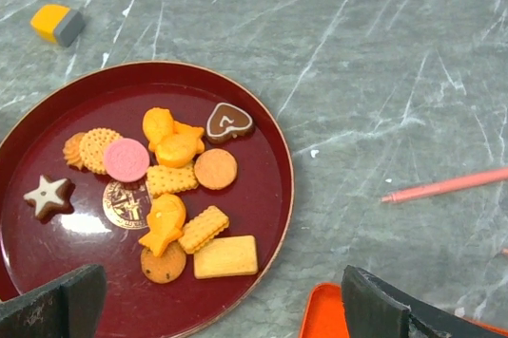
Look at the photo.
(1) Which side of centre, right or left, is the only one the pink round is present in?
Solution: Left.
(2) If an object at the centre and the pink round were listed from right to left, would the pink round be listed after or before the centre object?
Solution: After.
